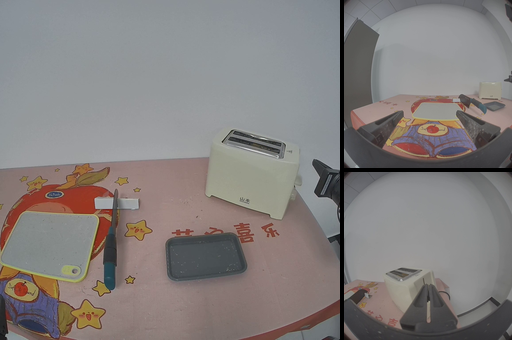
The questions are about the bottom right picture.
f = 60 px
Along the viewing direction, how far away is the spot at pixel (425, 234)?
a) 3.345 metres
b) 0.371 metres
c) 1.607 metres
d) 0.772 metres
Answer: b)
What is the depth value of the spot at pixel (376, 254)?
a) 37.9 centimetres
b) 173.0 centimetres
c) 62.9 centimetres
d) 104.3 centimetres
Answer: a)
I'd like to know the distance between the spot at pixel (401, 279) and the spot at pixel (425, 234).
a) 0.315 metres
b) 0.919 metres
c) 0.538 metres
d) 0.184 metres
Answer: a)
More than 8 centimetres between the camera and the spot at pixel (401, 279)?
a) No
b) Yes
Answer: b)
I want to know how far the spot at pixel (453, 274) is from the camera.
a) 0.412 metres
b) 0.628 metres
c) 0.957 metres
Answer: a)
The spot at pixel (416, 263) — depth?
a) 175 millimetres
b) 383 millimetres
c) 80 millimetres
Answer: b)
